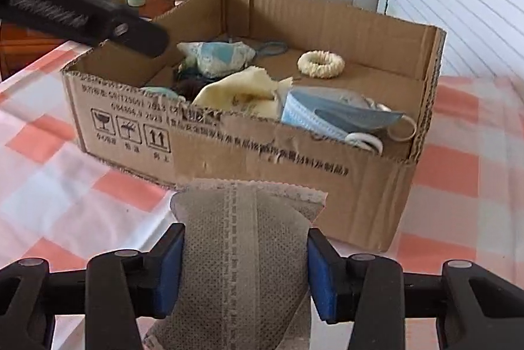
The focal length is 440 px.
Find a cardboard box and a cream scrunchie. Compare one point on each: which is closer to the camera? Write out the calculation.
Cardboard box: at (167, 141), depth ≈ 29.1 cm
Cream scrunchie: at (318, 63), depth ≈ 45.2 cm
Depths: 29.1 < 45.2
Closer: cardboard box
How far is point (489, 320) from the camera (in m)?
0.064
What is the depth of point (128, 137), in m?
0.307
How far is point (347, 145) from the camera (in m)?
0.233
